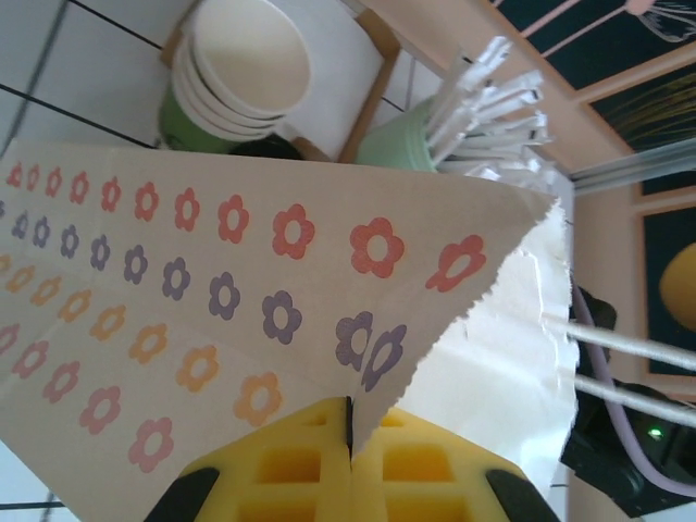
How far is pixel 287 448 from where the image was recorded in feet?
0.235

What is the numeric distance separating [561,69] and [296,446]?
0.771m

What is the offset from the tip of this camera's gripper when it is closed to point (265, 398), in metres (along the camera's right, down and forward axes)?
(-0.027, 0.009, 0.044)

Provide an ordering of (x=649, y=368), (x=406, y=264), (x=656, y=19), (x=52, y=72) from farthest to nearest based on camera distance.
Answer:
1. (x=649, y=368)
2. (x=656, y=19)
3. (x=52, y=72)
4. (x=406, y=264)

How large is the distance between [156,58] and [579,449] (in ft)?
1.610

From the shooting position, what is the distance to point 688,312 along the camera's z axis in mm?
754

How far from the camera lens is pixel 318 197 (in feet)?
0.462

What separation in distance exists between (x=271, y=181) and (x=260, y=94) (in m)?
0.180

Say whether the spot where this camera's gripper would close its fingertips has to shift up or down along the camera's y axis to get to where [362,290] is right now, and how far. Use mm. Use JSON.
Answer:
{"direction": "up", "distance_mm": 26}

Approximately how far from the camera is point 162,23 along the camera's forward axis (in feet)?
1.362

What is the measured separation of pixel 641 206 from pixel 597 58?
0.363 metres

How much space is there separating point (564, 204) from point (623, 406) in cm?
67.2

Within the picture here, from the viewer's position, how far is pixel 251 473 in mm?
65

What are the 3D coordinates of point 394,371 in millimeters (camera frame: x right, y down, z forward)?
(10, 21, 85)

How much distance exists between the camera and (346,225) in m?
0.132

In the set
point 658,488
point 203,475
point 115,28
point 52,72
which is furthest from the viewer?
point 115,28

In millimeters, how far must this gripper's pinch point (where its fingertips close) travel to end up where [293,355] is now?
47

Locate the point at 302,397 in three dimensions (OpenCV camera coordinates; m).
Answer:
(-0.013, 0.040, 0.130)

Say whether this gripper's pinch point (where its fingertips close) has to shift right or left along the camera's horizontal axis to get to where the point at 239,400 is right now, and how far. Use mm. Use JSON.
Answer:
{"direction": "left", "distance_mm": 37}

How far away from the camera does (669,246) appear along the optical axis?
0.804m

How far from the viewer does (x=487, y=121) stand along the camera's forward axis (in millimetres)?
429

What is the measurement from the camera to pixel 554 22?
1.945 feet

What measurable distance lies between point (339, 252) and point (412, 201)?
1.09 inches

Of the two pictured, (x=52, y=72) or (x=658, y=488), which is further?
(x=52, y=72)

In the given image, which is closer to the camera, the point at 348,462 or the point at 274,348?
the point at 348,462

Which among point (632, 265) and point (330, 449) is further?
point (632, 265)

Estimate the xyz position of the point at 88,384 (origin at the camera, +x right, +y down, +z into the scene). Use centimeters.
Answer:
(-11.4, 5.3, 18.8)
